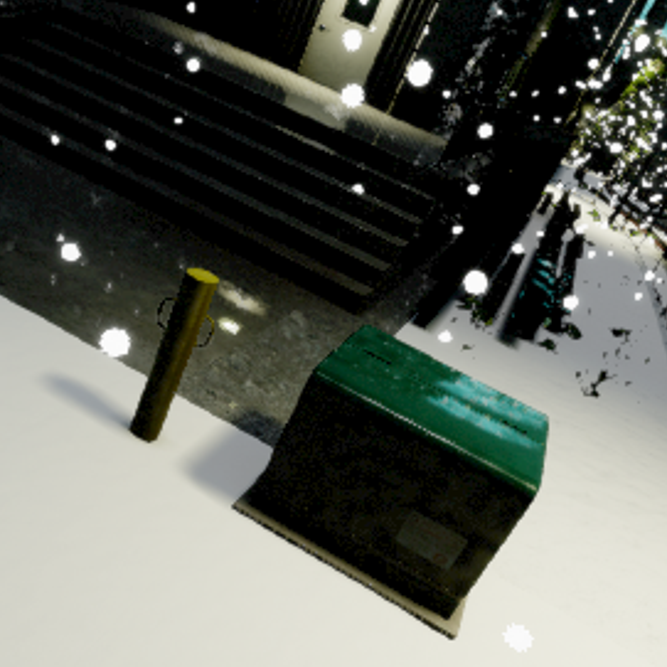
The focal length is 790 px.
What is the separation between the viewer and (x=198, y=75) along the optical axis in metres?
12.1

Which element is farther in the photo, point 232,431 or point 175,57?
point 175,57

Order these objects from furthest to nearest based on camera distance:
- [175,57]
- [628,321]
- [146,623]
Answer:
[628,321]
[175,57]
[146,623]

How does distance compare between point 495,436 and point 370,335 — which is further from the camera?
point 370,335

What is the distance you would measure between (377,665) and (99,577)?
5.00 feet

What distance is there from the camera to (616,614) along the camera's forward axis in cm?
596

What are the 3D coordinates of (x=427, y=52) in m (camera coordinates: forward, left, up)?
(17.42, -1.72, 5.56)

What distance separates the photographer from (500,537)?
4409 millimetres

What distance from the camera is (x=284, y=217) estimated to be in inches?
409

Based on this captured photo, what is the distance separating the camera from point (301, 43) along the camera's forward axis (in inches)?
717

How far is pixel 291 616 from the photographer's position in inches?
160

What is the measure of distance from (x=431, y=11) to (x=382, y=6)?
1029 mm

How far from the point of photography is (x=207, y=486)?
4.85 meters

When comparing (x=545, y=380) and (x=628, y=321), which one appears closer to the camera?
(x=545, y=380)

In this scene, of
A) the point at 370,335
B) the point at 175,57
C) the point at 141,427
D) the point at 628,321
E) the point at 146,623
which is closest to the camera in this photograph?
the point at 146,623

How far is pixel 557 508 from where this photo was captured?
7.25 meters

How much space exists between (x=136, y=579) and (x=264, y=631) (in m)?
0.71

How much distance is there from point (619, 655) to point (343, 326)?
478 cm

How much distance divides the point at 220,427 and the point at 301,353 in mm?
2307

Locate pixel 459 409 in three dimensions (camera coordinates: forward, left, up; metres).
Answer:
(4.85, -0.71, -0.48)

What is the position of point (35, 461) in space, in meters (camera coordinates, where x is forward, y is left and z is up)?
(4.28, 1.72, -0.73)

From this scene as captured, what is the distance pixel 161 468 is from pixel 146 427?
12.8 inches

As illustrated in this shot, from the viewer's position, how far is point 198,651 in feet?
11.6
